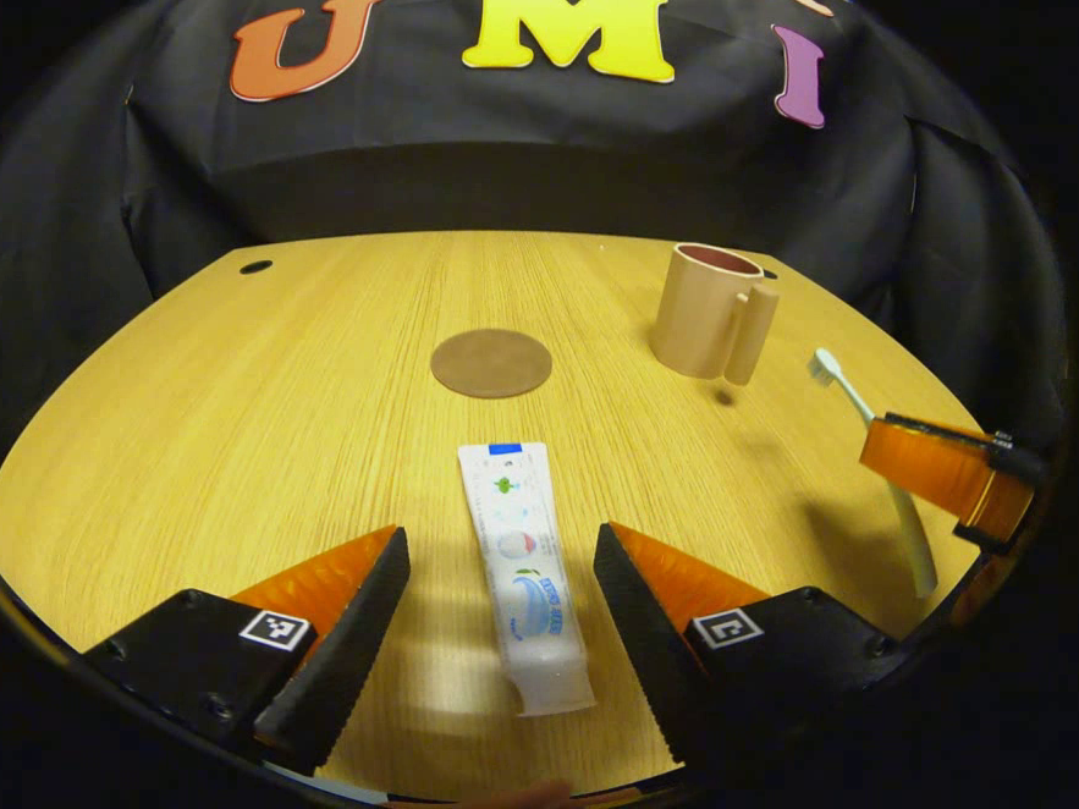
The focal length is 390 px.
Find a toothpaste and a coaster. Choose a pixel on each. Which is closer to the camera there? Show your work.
Toothpaste: at (523, 574), depth ≈ 14.8 cm
Coaster: at (490, 363), depth ≈ 30.5 cm
Comparison: 14.8 < 30.5
Answer: toothpaste
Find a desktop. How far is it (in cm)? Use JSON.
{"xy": [242, 418], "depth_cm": 23.7}
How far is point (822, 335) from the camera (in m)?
0.381
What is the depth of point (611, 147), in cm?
50.9
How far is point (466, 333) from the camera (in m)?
0.344
